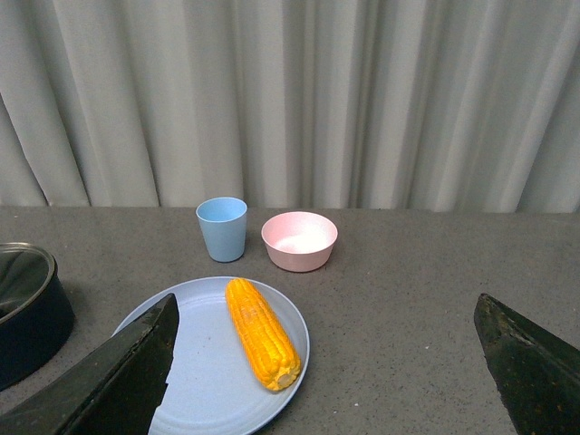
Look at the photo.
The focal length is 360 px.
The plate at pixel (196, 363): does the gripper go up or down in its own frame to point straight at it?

down

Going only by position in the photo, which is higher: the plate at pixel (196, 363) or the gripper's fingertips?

the gripper's fingertips

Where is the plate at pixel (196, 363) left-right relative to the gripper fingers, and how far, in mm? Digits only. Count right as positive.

-115

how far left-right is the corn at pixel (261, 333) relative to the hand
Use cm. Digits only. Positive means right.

-4.0

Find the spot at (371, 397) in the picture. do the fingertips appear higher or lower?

higher

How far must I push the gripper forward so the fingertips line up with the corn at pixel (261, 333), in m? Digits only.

0.197

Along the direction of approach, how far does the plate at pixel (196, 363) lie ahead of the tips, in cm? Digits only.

19.5

